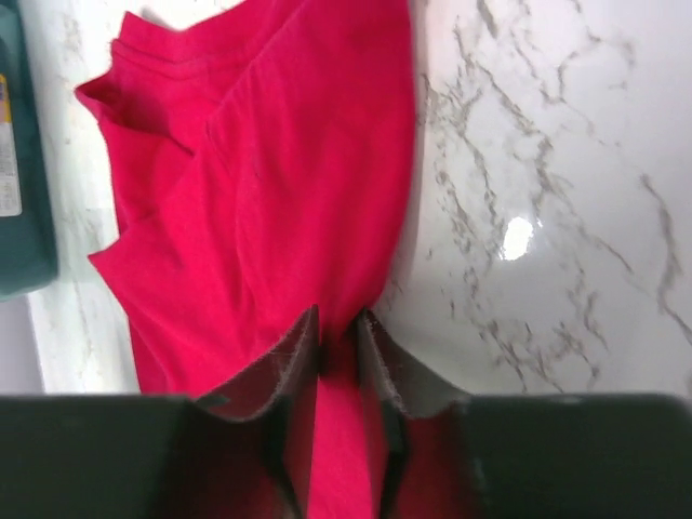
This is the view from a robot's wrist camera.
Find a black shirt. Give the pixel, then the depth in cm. I don't see the black shirt anywhere in the frame.
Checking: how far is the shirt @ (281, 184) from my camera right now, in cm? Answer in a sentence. Along the camera's viewing axis, the shirt @ (281, 184) is 15.3 cm out.
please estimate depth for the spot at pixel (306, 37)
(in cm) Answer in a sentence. The spot at pixel (306, 37) is at a depth of 13.1 cm.
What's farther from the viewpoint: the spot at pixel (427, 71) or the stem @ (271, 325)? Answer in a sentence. I can't answer that: there isn't a stem in the photo.
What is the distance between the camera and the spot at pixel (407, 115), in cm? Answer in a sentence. From the look of it, the spot at pixel (407, 115) is 12.4 cm from the camera.
